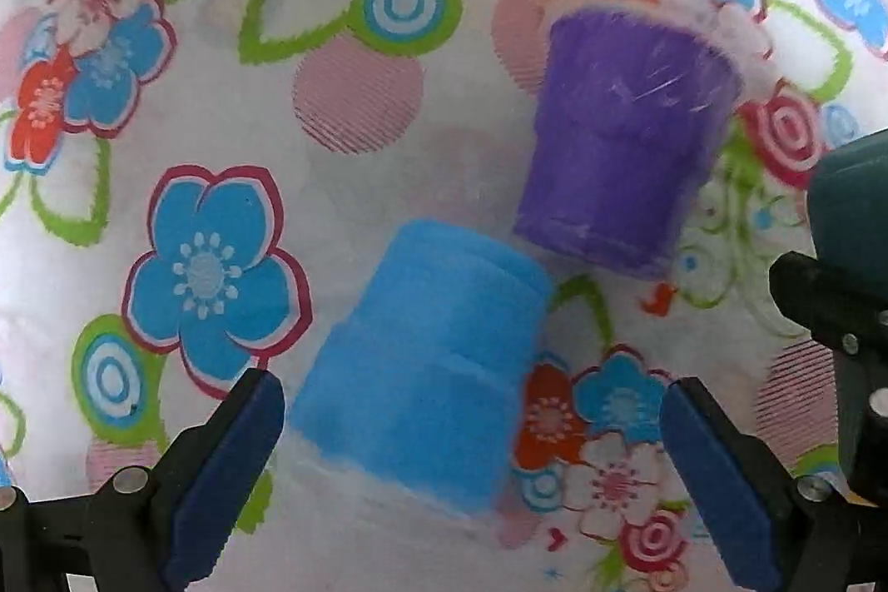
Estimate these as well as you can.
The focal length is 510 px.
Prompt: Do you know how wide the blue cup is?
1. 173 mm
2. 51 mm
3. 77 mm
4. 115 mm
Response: 2

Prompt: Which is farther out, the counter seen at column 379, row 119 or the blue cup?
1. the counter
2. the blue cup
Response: 1

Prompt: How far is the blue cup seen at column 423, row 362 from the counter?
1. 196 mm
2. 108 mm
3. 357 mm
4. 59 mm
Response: 2

